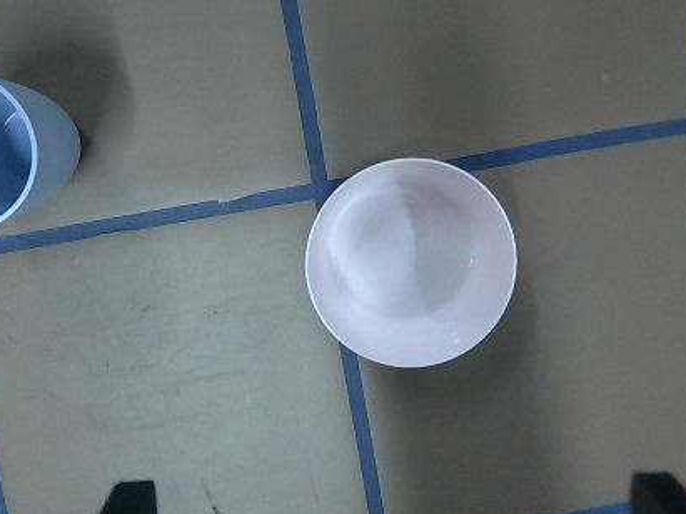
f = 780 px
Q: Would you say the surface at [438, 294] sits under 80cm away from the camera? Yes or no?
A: Yes.
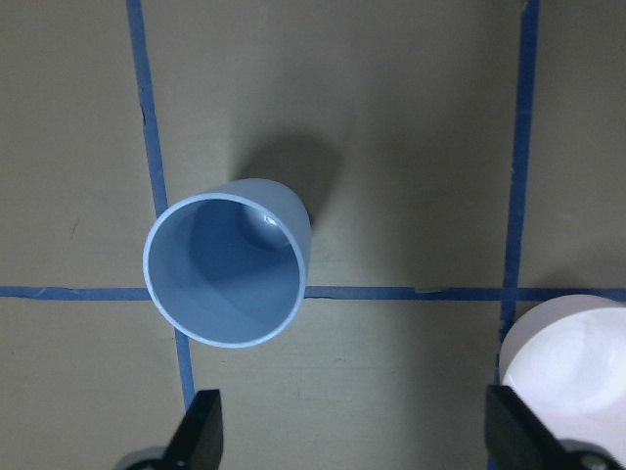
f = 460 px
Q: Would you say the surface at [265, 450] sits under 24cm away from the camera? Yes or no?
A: No.
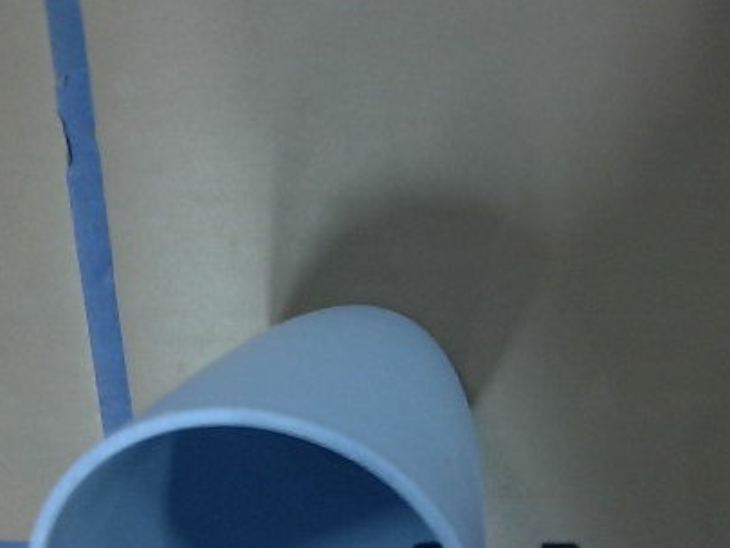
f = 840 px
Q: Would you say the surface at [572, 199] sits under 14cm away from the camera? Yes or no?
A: No.
